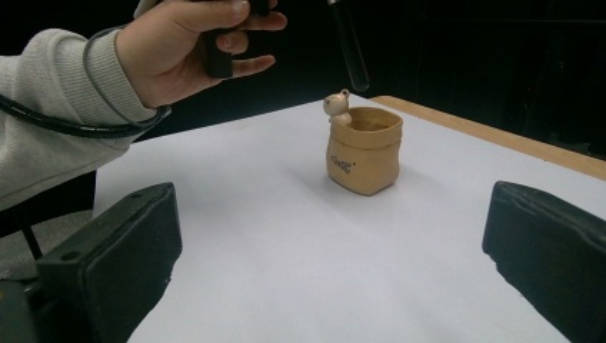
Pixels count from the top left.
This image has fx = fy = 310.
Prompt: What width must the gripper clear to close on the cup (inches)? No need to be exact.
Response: Approx. 3 inches

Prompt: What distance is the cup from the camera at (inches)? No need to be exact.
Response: Approx. 12 inches

